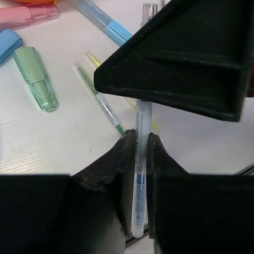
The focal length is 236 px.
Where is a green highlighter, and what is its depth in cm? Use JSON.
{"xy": [36, 79], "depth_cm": 27.8}
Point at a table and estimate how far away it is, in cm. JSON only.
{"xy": [19, 134], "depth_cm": 26.5}
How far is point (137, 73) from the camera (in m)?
0.123
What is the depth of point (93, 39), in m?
0.334
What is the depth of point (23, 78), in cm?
28.4
